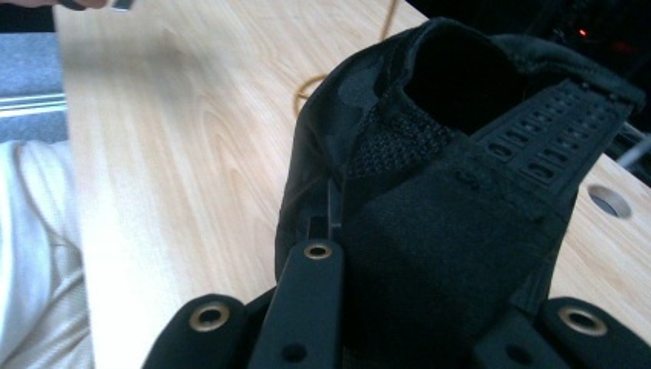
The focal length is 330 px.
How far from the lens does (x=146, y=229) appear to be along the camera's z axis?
0.26 m

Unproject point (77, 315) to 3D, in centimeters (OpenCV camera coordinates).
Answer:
(-19.3, 10.3, 25.9)

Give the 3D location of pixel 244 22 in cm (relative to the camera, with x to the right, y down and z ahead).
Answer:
(-12.2, -24.6, 50.5)

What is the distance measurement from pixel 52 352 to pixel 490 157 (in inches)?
12.31

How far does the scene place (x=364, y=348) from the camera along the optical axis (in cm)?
7.4

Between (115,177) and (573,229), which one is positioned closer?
(115,177)

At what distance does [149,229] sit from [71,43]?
0.29 meters

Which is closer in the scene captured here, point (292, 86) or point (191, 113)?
point (191, 113)

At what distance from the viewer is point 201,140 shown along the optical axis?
331 millimetres

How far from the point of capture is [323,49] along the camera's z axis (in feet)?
1.61

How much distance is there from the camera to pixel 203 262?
0.25 metres

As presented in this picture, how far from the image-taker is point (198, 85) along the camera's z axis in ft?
1.26

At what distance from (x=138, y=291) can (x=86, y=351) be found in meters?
0.07

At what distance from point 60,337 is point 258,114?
0.26 m

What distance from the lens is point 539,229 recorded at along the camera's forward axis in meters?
0.06

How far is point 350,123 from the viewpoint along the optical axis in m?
0.10

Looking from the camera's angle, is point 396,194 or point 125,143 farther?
point 125,143

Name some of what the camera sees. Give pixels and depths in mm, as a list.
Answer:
- cap (429,231): 67 mm
